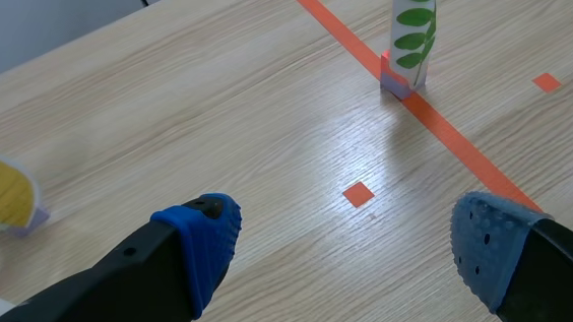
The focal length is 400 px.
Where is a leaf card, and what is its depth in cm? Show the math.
Position in the image: (412, 6)
Opposite edges: (393, 15), (435, 17)
Size in pixels = √((435 − 393)² + (17 − 15)²) = 42 px
Physical size ≈ 3.4 cm
Distance from the camera = focal length × physical size ÷ size in pixels = 400 × 3.4 ÷ 42 = 32.4 cm
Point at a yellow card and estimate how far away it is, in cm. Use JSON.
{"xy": [6, 194], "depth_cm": 32.2}
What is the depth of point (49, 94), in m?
0.455
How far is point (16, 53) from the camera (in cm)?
76.8
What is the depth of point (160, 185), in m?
0.373
